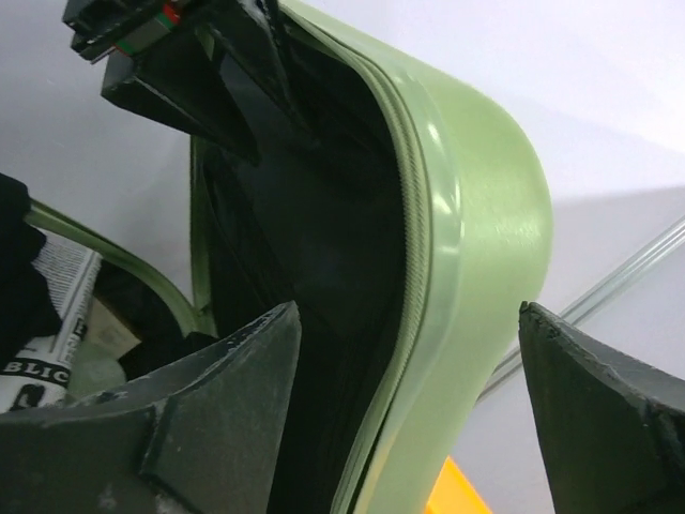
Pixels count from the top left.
Looking at the image, does the black garment seen at [10, 315] sit to the right of the end effector?
a. Yes
b. No
b.
How far does the arm still need to advance before the fingertips are even with the black garment seen at [10, 315]?
a. 4.8 cm
b. 9.8 cm
b.
